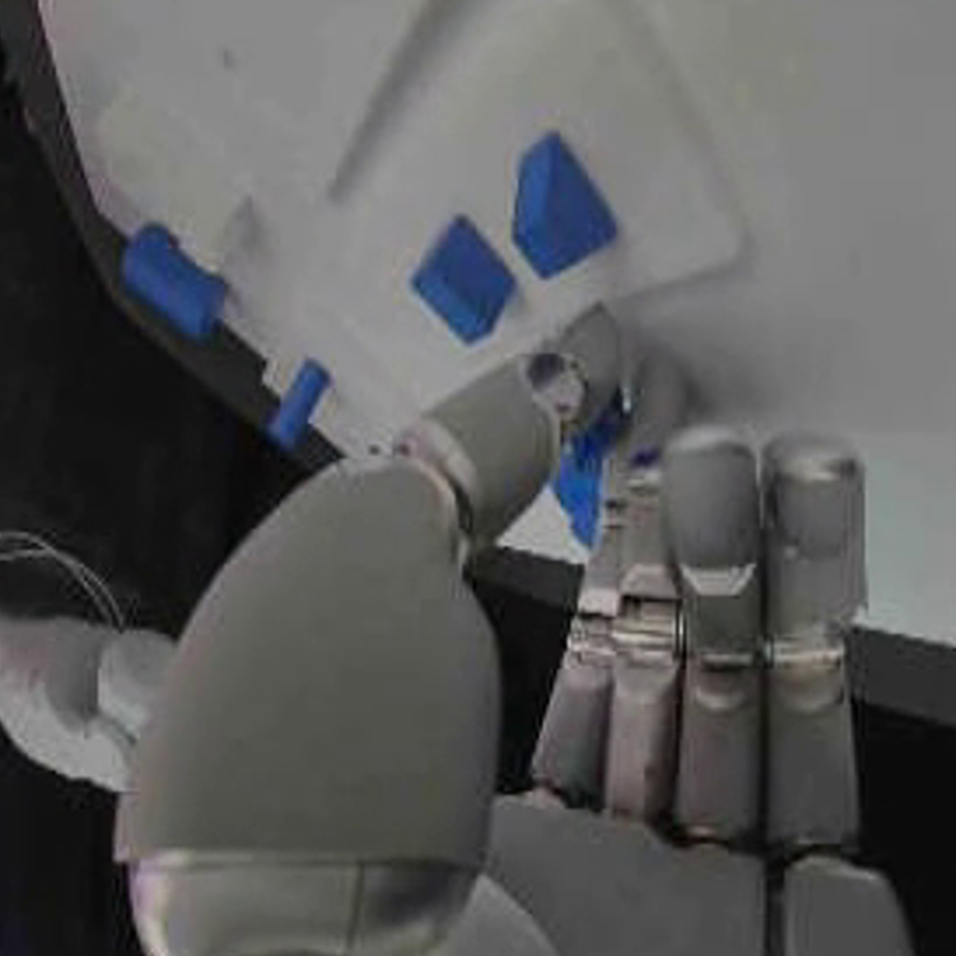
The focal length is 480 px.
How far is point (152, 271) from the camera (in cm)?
21.8
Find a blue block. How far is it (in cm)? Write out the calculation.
Pixel: (565, 222)
Edges: (522, 164), (584, 257)
Size in the image = √((584 − 522)² + (257 − 164)²) = 112 px
Actual size ≈ 1.9 cm
Distance = focal length × actual size / size in the image = 480 × 1.9 / 112 = 8.1 cm
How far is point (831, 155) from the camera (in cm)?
6.2
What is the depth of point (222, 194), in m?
0.159
